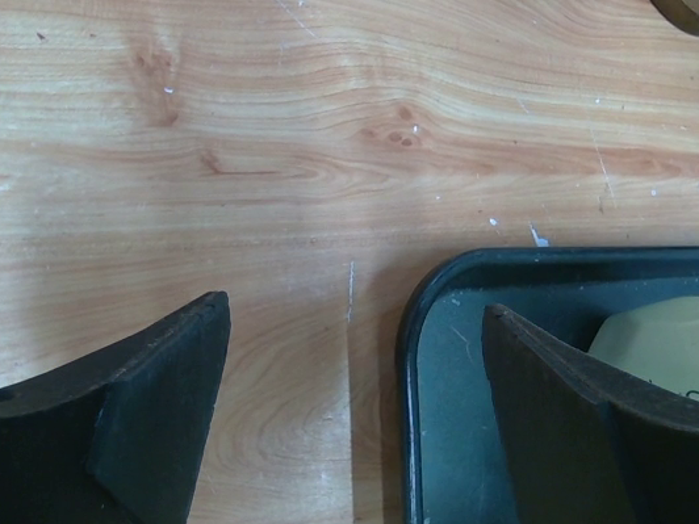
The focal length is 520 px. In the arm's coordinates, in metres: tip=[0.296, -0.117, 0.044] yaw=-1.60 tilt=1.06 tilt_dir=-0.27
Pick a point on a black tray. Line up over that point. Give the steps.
Black tray: pixel (563, 288)
Going straight down, the gripper lands at: (315, 309)
Gap right in the image ≈ 0.116 m
Gap up in the image ≈ 0.012 m
Image right, in the arm's axes = (cos(yaw), sin(yaw)) = (cos(-1.60), sin(-1.60)) = (-0.029, -1.000)
Image up, in the arm's axes = (-sin(yaw), cos(yaw)) = (1.000, -0.029)
Move = gap right * image right + gap up * image up = 0.116 * (-0.029, -1.000) + 0.012 * (1.000, -0.029) = (0.009, -0.116) m
Goal = tip + move = (0.296, -0.117) + (0.009, -0.116) = (0.305, -0.233) m
Distance to move = sqrt(0.009^2 + (-0.116)^2) = 0.116 m
Lined up before moving (within 0.02 m)? 0.116 >= 0.02, so no
